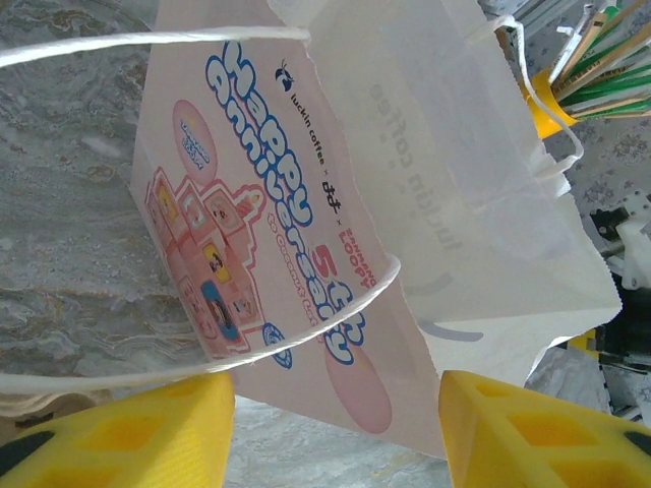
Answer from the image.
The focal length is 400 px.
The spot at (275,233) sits 18 centimeters from the camera.
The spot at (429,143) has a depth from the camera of 22 centimeters.
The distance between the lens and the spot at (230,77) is 16 centimeters.
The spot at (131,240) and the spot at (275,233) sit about 24 centimeters from each other.
